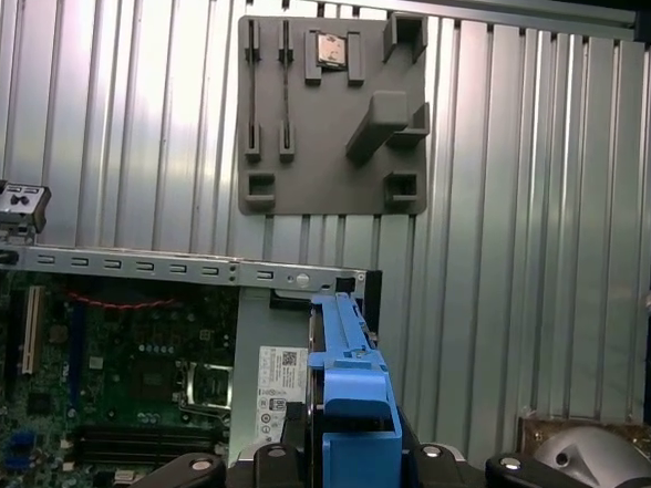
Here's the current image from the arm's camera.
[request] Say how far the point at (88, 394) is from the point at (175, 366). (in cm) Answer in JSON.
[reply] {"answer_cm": 9.2}
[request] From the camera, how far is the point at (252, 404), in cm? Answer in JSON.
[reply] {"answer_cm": 31.6}
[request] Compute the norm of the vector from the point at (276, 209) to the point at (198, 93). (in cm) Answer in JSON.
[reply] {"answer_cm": 15.4}
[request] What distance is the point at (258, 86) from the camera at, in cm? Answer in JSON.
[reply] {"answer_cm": 47.7}
